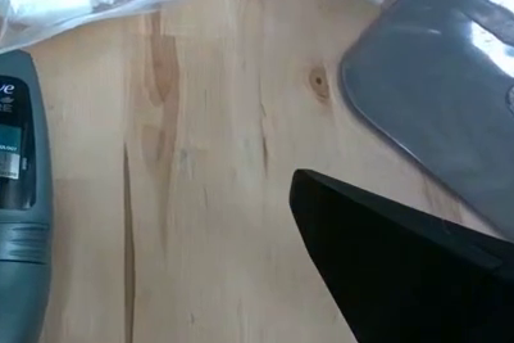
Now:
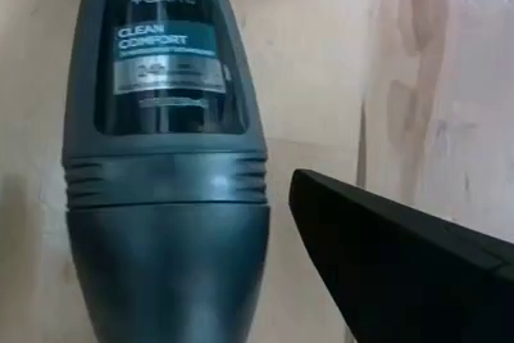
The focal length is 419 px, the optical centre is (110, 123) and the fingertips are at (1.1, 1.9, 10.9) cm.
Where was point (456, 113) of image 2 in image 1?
[192, 143]
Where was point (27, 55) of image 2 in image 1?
out of view
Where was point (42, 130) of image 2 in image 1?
out of view
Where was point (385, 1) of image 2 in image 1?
[134, 69]
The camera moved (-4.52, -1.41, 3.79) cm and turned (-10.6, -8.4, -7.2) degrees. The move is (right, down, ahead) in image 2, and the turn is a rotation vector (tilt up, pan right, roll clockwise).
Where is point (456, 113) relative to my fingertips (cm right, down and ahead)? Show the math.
In image 1: (192, 143)
Lens distortion: small
Without the rotation = (192, 143) rotated by (10.6, 8.4, 7.2) degrees = (261, 79)
Parallax in x = 261 - 456 = -195 px
Pixels from centre = 261 - 110 = 151 px
Depth = (focal length · move right - pixels from centre · move ahead) / parallax = (419 · (-4.52) - 151 · 3.79) / (-195) = (-1893.88 - 572.29) / (-195) = -2466.17 / (-195) = 12.6 cm
Right of the camera ≈ 10.6 cm
Down from the camera ≈ -0.3 cm
From the fingertips = (right, down, depth) - fingertips = (10.6, -0.3, 12.6) - (1.1, 1.9, 10.9) = (9.5, -2.2, 1.7) cm
If I closed now, would that point be between the fingertips? no
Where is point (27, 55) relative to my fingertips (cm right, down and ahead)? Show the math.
In image 1: out of view, so can't triangulate
Estimated depth ≈ 13.0 cm
Right of the camera = (x - centre x) · depth / focal length = (27 - 110) · 13.0 / 419 = -2.6 cm
Down from the camera = (y - centre y) · depth / focal length = (55 - 123) · 13.0 / 419 = -2.1 cm
From the fingertips = (right, down, depth) - fingertips = (-2.6, -2.1, 13.0) - (1.1, 1.9, 10.9) = (-3.7, -4.0, 2.1) cm
If I closed now, would that point be between the fingertips? no
